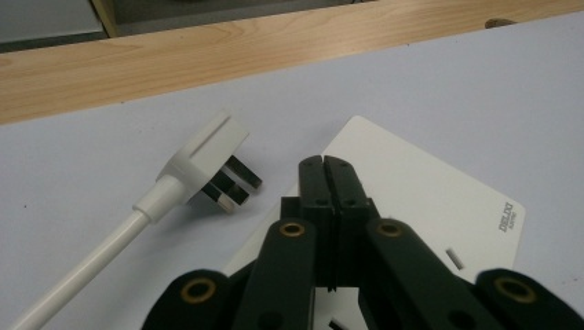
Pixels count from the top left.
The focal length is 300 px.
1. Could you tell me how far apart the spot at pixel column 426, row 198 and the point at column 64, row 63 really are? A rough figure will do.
0.26 metres
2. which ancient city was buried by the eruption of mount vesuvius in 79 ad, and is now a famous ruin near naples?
that was pompeii.
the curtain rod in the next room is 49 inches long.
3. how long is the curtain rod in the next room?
the curtain rod is 49 inches long.
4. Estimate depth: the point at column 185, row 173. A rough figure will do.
0.11 metres
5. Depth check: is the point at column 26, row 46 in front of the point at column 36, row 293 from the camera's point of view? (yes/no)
No
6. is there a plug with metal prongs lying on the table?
yes, there's a plug lying on the table.
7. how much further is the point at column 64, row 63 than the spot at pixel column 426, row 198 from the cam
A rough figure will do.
0.09 metres
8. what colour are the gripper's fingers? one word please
black
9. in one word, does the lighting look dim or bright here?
dim
